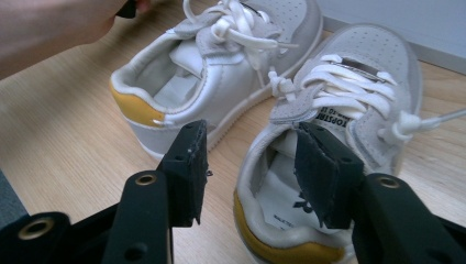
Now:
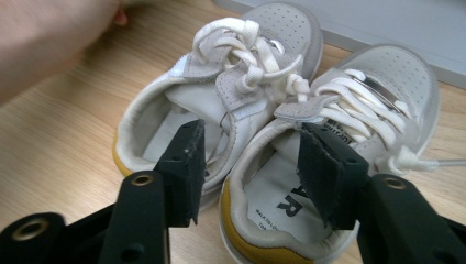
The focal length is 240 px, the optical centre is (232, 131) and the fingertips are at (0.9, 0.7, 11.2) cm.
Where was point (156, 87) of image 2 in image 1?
[157, 42]
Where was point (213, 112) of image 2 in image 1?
[197, 65]
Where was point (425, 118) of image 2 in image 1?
[410, 82]
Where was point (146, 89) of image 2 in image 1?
[150, 45]
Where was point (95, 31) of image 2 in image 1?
[116, 4]
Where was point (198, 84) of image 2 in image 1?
[190, 41]
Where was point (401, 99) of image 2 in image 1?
[382, 70]
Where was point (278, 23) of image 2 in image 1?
[275, 4]
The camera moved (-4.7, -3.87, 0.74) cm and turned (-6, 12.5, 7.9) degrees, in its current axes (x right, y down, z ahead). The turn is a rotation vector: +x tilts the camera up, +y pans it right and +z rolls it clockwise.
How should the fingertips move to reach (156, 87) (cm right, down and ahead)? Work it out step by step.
Same point in image 1: (157, 42)
Lens distortion: small
With the camera's turn undone = (157, 42) rotated by (6, -12.5, -7.9) degrees = (73, 17)
Disparity in x = 73 − 156 = -83 px
Pixels from centre = 73 − 232 = -159 px
Depth = (focal length × move right − pixels from centre × move ahead) ÷ disparity = (240 × (-4.7) − (-159) × 0.74) ÷ (-83) = (-1128 − (-117.66)) ÷ (-83) = -1010.34 ÷ (-83) = 12.2 cm
Right of the camera = (x − centre x) × depth ÷ focal length = (156 − 232) × 12.2 ÷ 240 = -3.9 cm
Down from the camera = (y − centre y) × depth ÷ focal length = (87 − 131) × 12.2 ÷ 240 = -2.2 cm
Offset = (right, down, depth) − fingertips = (-3.9, -2.2, 12.2) − (0.9, 0.7, 11.2) = (-4.8, -2.9, 1.0) cm
Between the fingers? no
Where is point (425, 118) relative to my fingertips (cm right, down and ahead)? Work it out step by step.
Same point in image 1: (410, 82)
Lens distortion: small
With the camera's turn undone = (410, 82) rotated by (6, -12.5, -7.9) degrees = (334, 44)
Disparity in x = 334 − 425 = -91 px
Pixels from centre = 334 − 232 = 102 px
Depth = (focal length × move right − pixels from centre × move ahead) ÷ disparity = (240 × (-4.7) − 102 × 0.74) ÷ (-91) = (-1128 − 75.48) ÷ (-91) = -1203.48 ÷ (-91) = 13.2 cm
Right of the camera = (x − centre x) × depth ÷ focal length = (425 − 232) × 13.2 ÷ 240 = 10.6 cm
Down from the camera = (y − centre y) × depth ÷ focal length = (118 − 131) × 13.2 ÷ 240 = -0.7 cm
Offset = (right, down, depth) − fingertips = (10.6, -0.7, 13.2) − (0.9, 0.7, 11.2) = (9.7, -1.4, 2.0) cm
Between the fingers? no
